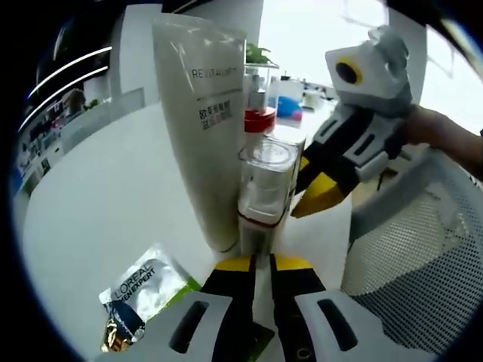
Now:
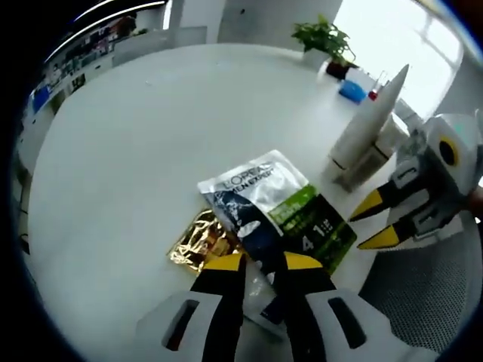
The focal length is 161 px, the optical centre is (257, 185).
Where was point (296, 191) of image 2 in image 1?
[175, 292]
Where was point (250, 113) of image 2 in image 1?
[141, 198]
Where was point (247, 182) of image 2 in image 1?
[130, 290]
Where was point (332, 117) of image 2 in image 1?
hidden
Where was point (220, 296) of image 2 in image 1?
on the gripper
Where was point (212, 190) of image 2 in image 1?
[109, 300]
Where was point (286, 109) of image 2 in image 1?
hidden
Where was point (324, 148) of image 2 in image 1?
hidden
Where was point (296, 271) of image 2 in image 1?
on the gripper
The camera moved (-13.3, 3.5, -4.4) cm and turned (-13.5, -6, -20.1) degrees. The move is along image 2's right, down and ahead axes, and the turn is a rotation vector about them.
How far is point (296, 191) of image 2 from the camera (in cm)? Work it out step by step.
Same point in image 1: (175, 292)
Lens distortion: too large to triangulate
Estimated depth: about 18.2 cm
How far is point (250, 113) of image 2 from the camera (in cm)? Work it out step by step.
Same point in image 1: (141, 198)
Lens distortion: too large to triangulate
Estimated depth: about 25.4 cm
